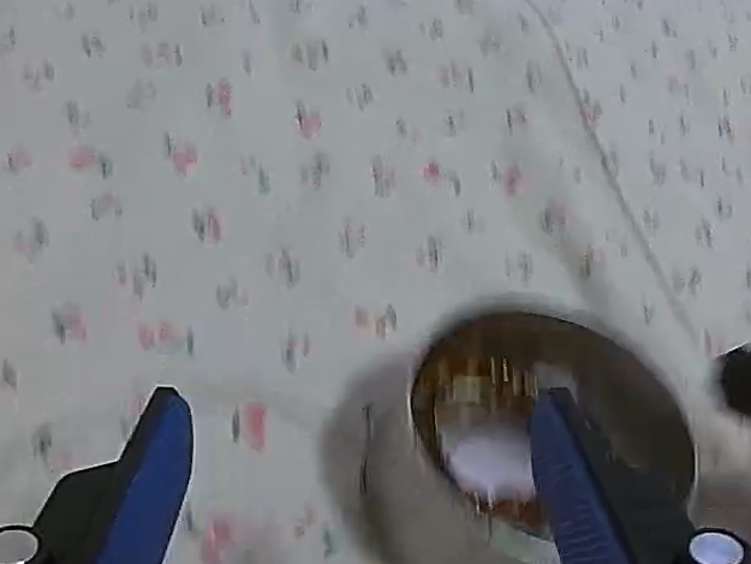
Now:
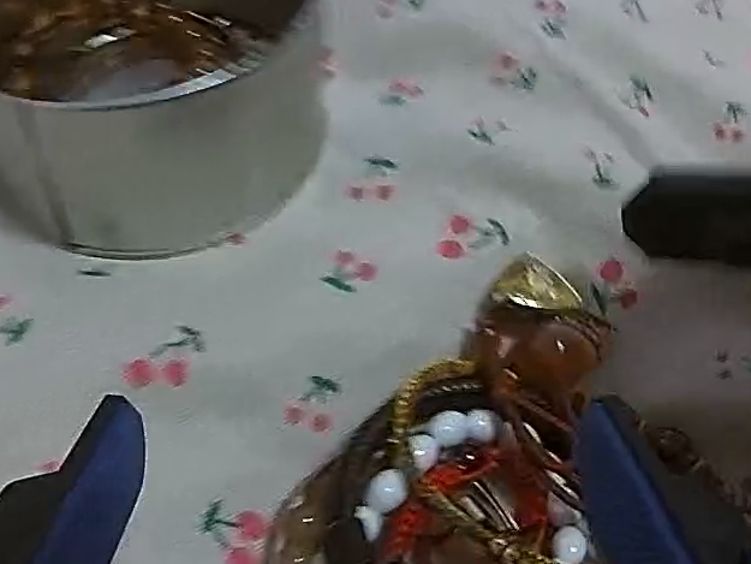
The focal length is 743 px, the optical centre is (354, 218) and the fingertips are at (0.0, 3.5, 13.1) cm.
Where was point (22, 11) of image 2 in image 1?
[438, 376]
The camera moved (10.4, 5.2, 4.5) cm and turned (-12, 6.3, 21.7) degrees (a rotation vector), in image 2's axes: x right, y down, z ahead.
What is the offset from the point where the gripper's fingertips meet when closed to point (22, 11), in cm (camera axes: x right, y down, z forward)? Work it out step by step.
Same point in image 1: (438, 376)
Lens distortion: too large to triangulate
Depth by eye ≈ 19.5 cm
Right of the camera ≈ -9.7 cm
Down from the camera ≈ -6.0 cm
From the fingertips = (right, down, depth) - fingertips = (-9.7, -6.0, 19.5) - (0.0, 3.5, 13.1) = (-9.7, -9.5, 6.4) cm
Would the fingertips close on that exact spot? no
